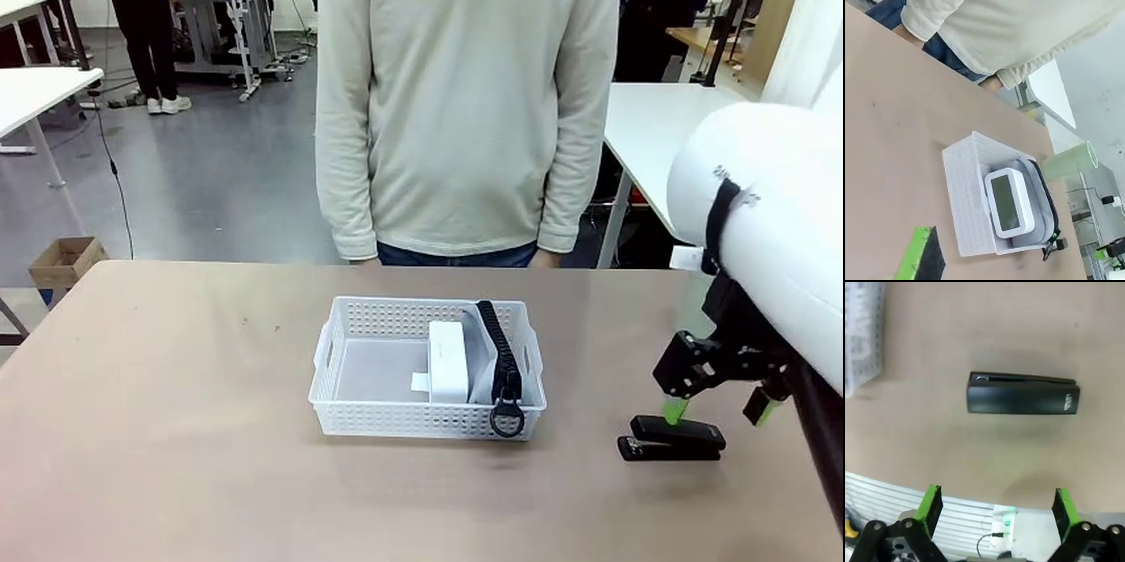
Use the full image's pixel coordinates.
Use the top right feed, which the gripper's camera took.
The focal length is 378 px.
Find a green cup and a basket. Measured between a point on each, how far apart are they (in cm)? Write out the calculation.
Green cup: at (1071, 160), depth ≈ 110.3 cm
Basket: at (959, 203), depth ≈ 62.0 cm
Difference in the image plane ≈ 26.2 cm
Depth difference = 110.3 - 62.0 = 48.3 cm
Total distance = √(difference in the image plane² + depth difference²) = √(26.2² + 48.3²) = 54.9 cm
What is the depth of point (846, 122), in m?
0.472
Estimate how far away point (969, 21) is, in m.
0.792
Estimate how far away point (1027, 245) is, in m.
0.745
